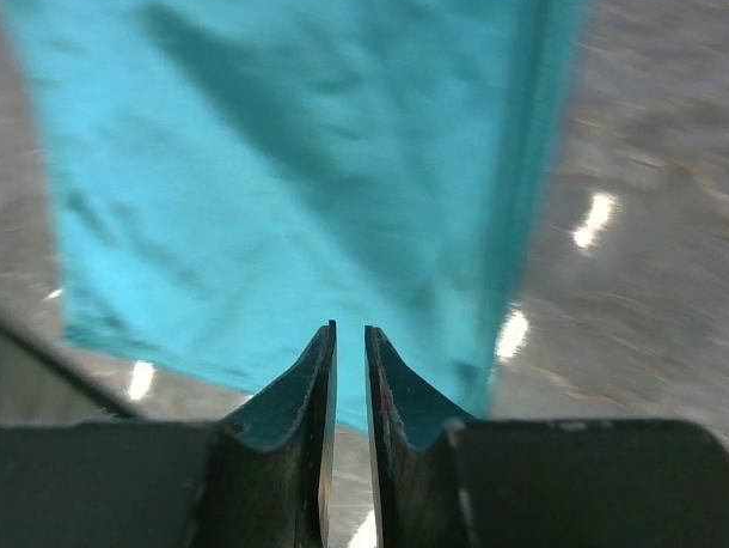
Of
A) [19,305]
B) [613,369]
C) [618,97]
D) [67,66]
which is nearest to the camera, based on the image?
[618,97]

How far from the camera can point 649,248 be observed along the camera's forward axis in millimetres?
161

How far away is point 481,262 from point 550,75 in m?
0.069

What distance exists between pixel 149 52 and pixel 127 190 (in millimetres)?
69

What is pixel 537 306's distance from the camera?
181 millimetres

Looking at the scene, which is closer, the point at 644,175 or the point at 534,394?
the point at 644,175

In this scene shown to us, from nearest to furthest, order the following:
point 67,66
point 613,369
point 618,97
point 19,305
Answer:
point 618,97 → point 613,369 → point 67,66 → point 19,305

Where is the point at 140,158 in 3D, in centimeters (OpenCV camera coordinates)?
(-10.9, -5.6, 22.5)

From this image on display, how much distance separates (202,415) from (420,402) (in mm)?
217

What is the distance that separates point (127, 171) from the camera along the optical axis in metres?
0.230

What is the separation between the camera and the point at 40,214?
0.264 metres

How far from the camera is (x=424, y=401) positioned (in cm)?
8.7

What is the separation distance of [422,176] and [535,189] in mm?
42

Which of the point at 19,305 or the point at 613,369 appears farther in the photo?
the point at 19,305

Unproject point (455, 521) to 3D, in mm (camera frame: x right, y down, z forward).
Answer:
(8, 21, 39)

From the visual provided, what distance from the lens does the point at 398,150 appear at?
0.590 ft

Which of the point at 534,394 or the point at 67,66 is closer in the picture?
the point at 534,394

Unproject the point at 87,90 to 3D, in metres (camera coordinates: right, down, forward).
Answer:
(-0.135, -0.090, 0.223)

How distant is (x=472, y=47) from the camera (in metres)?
0.160

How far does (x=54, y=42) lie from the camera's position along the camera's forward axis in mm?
221

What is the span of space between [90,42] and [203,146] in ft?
0.248

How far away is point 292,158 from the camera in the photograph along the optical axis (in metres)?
0.197

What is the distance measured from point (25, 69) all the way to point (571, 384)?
0.299 meters
